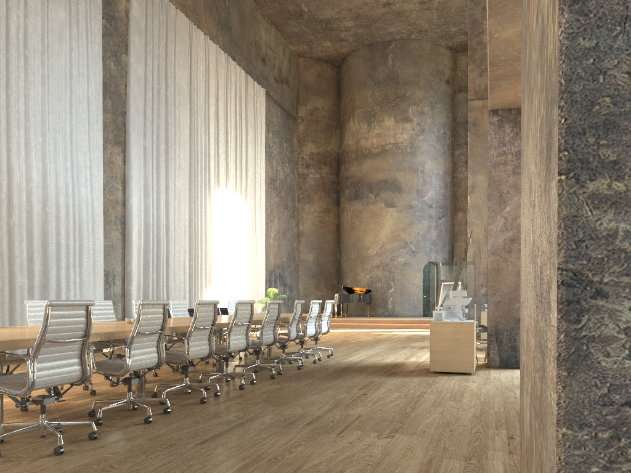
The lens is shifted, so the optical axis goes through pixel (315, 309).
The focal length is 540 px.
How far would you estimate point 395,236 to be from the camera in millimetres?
22015

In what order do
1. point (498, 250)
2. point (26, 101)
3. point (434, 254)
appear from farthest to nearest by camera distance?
point (434, 254) > point (26, 101) > point (498, 250)

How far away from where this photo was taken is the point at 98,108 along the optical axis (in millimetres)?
11383

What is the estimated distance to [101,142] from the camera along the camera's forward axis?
11.5m

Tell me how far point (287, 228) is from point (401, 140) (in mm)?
5828

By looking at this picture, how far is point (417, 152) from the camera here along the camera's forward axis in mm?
21955

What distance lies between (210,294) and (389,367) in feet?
29.2

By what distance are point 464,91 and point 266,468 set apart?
2315 centimetres

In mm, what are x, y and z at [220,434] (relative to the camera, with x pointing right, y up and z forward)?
(-721, -946, 4104)

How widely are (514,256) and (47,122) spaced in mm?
8553

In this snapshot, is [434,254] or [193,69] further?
[434,254]

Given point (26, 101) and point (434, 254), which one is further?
point (434, 254)

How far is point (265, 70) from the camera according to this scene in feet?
65.9

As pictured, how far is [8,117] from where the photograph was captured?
929 centimetres

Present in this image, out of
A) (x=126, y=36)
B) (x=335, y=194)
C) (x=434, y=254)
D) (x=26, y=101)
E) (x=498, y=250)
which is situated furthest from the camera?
(x=335, y=194)

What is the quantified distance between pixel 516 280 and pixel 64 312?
6.40m

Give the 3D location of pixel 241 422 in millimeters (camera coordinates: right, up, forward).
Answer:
(-612, -940, 4499)

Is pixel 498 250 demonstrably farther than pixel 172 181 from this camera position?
No

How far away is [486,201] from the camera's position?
48.3 ft

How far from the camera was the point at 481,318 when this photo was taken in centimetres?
1368

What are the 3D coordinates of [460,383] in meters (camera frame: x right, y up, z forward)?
(1.78, -0.90, 6.63)

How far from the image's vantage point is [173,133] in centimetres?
1408

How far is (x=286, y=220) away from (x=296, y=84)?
19.9ft
